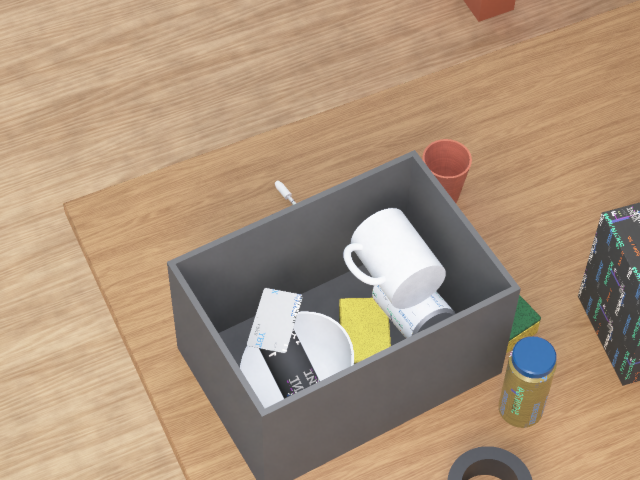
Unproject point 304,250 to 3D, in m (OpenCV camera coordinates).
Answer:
(-0.022, 0.015, 2.106)

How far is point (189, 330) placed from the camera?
6.611 feet

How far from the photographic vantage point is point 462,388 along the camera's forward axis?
2.096 m

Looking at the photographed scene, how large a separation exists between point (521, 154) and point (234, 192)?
0.451 m

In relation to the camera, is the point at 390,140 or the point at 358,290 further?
the point at 390,140

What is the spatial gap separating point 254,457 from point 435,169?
0.565 meters

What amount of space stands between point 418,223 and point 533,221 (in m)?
0.221

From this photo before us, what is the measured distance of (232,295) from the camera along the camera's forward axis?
209.6 centimetres

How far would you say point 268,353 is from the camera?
1.978 metres

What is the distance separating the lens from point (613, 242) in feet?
6.613

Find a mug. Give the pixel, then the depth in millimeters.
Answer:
(395,259), 1991 millimeters

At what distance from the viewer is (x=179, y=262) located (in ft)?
6.442

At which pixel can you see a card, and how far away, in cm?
[274,320], 198.2 cm

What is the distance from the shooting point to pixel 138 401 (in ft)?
9.603

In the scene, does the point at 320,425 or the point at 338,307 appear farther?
the point at 338,307

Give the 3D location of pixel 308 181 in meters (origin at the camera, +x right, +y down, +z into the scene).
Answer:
(-0.018, -0.090, 2.315)

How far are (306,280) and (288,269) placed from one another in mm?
58

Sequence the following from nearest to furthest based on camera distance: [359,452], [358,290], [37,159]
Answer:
[359,452] → [358,290] → [37,159]

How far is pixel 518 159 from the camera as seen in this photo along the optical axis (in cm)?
234.5
